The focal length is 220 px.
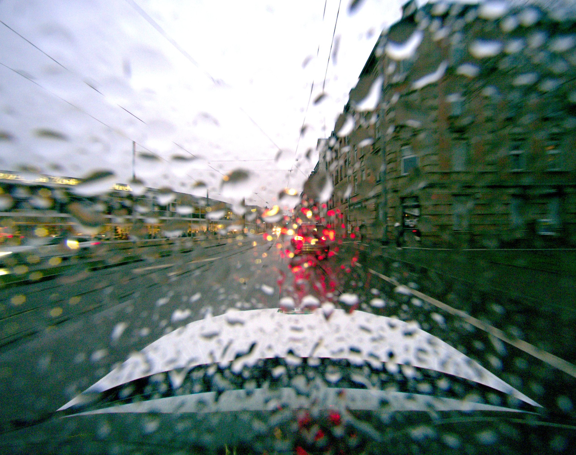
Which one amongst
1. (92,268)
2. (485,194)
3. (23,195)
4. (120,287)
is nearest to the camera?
(120,287)

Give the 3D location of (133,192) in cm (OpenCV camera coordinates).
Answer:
(-1967, -409, 2665)

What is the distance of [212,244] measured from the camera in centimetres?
1995

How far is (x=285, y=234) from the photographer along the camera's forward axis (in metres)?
9.67

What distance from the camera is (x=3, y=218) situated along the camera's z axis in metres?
20.6

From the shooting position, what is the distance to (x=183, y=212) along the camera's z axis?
33.8 meters

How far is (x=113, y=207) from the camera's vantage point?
25.6 meters

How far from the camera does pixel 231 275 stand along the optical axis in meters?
6.95

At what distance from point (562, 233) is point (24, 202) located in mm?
44711

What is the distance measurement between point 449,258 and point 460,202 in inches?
288

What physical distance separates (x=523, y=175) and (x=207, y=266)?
66.7 feet

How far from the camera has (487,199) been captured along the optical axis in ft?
46.2

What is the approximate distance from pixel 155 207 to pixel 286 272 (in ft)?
92.3

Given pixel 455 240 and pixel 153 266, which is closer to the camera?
pixel 153 266

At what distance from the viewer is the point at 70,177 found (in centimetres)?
2295

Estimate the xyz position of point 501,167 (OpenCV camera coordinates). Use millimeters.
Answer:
(13983, -3874, 14409)

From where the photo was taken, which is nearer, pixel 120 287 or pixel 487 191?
pixel 120 287

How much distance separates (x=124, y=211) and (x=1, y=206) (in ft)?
29.8

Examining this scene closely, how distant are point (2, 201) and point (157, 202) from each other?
53.0ft

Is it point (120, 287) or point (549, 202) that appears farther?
point (549, 202)

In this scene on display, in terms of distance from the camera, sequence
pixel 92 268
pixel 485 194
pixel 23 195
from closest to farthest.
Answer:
pixel 92 268, pixel 485 194, pixel 23 195

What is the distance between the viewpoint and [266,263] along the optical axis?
30.5 ft

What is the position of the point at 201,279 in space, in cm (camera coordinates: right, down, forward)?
(-262, 154, 627)
